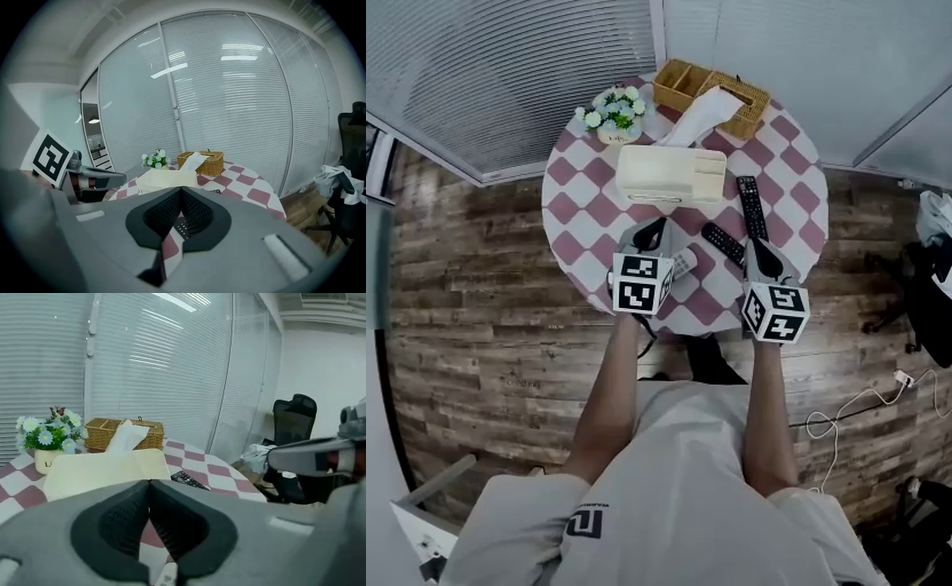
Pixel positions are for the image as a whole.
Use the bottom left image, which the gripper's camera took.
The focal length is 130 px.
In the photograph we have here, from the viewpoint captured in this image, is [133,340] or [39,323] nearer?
[39,323]

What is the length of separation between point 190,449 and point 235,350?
1.100 meters

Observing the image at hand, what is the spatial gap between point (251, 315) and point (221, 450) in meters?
1.628

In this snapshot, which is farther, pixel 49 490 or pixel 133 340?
pixel 133 340

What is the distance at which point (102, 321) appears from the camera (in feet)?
1.228

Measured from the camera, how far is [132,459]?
289 millimetres

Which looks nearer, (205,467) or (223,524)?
(223,524)

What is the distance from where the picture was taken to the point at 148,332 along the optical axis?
1.775ft

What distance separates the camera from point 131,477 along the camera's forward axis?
9.19 inches

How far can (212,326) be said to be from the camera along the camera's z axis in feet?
2.687

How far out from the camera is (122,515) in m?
0.068

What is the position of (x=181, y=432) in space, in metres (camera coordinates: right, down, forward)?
(-0.009, -0.046, 1.018)

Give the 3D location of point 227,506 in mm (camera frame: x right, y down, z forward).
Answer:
(24, 35, 70)

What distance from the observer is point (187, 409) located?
0.955 metres

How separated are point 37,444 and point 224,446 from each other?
1.648 meters

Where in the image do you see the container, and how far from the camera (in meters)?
(109, 473), 0.226 meters

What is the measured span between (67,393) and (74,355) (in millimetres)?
172

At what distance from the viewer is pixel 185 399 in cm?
90.5
